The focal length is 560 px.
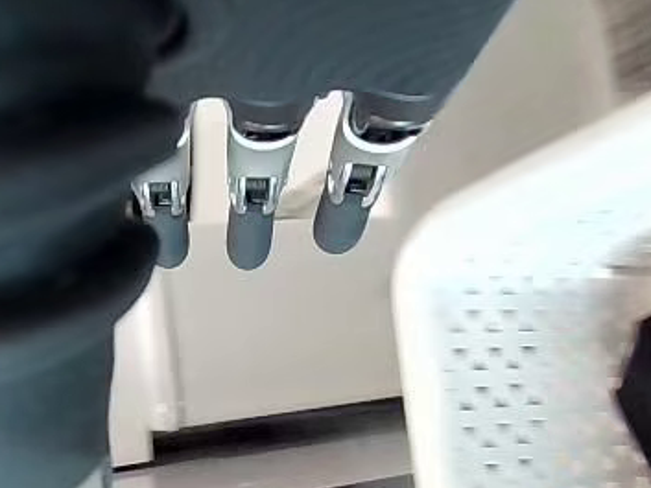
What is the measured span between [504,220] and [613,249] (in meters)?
0.053

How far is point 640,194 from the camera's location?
19.8 centimetres

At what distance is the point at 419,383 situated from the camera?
0.193m

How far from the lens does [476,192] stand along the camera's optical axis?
208 millimetres

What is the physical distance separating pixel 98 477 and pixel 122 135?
0.042 meters

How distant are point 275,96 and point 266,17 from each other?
0.053 ft

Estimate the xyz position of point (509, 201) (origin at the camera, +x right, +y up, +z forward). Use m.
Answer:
(0.057, 0.012, 0.201)

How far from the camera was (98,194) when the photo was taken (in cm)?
5.3

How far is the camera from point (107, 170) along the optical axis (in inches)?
2.10

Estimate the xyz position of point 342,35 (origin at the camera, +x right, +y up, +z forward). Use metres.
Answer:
(0.002, 0.026, 0.079)

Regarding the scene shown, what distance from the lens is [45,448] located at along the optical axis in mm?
53

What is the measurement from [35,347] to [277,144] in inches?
4.72

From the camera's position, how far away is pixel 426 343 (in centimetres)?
19.7

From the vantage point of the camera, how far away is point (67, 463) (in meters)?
0.056

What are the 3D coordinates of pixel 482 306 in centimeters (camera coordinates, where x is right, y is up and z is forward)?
(5.4, -2.3, 21.3)

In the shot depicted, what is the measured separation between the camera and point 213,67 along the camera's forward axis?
0.071 metres

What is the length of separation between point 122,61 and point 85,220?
1.5 centimetres
